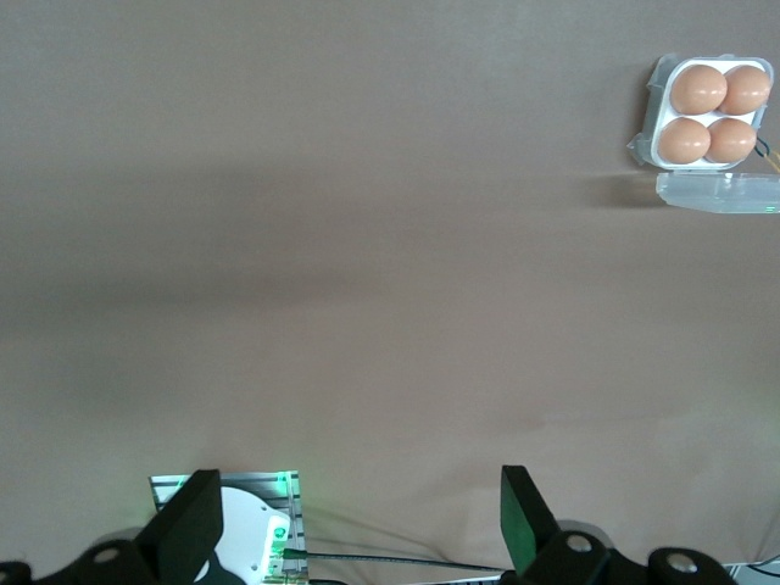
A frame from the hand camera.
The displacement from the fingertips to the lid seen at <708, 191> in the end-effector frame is 273 mm right, 130 mm up and 240 mm forward.
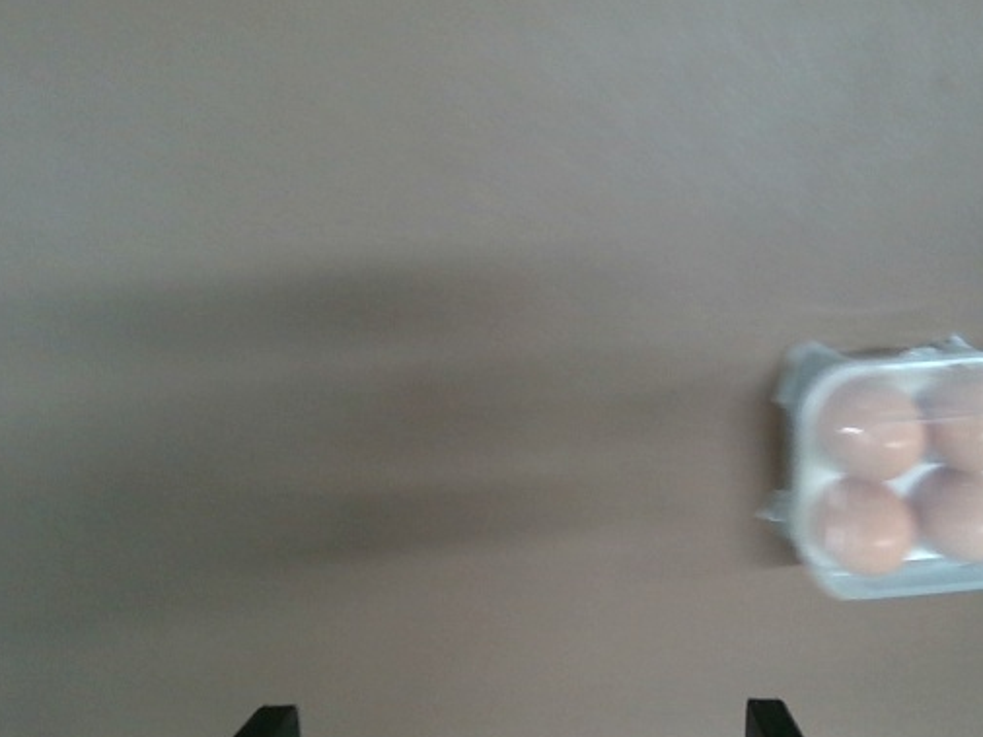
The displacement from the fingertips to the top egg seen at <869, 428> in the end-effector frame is 128 mm right, 52 mm up and 141 mm forward.
